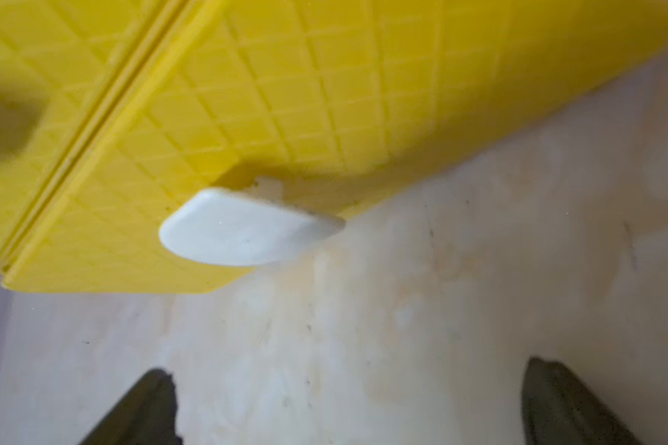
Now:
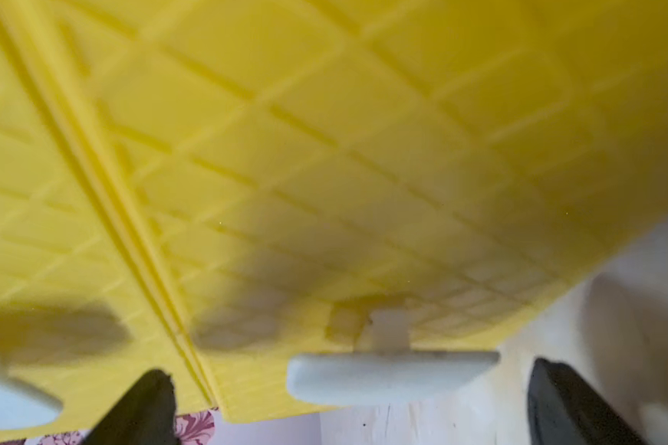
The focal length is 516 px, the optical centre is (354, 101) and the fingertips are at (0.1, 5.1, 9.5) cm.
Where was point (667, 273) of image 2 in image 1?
[457, 191]
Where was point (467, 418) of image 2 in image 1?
[240, 312]
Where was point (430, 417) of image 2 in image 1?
[192, 318]
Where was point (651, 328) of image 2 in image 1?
[438, 226]
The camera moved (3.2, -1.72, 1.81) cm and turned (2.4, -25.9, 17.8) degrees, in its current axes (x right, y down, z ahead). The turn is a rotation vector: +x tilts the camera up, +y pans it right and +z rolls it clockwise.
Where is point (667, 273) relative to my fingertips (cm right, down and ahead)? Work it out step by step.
Match in image 1: (457, 191)
Lens distortion: small
Without the rotation = (457, 191) rotated by (-2.4, 25.9, -17.8) degrees = (779, 151)
Disparity in y = 151 - 273 = -122 px
Pixels from centre = 151 - 101 = 50 px
Depth = (focal length · move down - pixels from centre · move ahead) / disparity = (516 · (-1.72) - 50 · 1.81) / (-122) = (-887.52 - 90.5) / (-122) = -978.02 / (-122) = 8.0 cm
Right of the camera ≈ 4.9 cm
Down from the camera ≈ 2.5 cm
Offset = (right, down, depth) - fingertips = (4.9, 2.5, 8.0) - (0.1, 5.1, 9.5) = (4.8, -2.6, -1.5) cm
Between the fingers? no
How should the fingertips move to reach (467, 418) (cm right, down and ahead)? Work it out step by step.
Match in image 1: (240, 312)
Lens distortion: small
Without the rotation = (240, 312) rotated by (-2.4, 25.9, -17.8) degrees = (552, 334)
Disparity in x = 552 - 467 = 85 px
Pixels from centre = 552 - 354 = 198 px
Depth = (focal length · move right - pixels from centre · move ahead) / disparity = (516 · 3.2 - 198 · 1.81) / 85 = (1651.2 - 358.38) / 85 = 1292.82 / 85 = 15.2 cm
Right of the camera ≈ 3.3 cm
Down from the camera ≈ 8.7 cm
Offset = (right, down, depth) - fingertips = (3.3, 8.7, 15.2) - (0.1, 5.1, 9.5) = (3.2, 3.6, 5.7) cm
Between the fingers? no
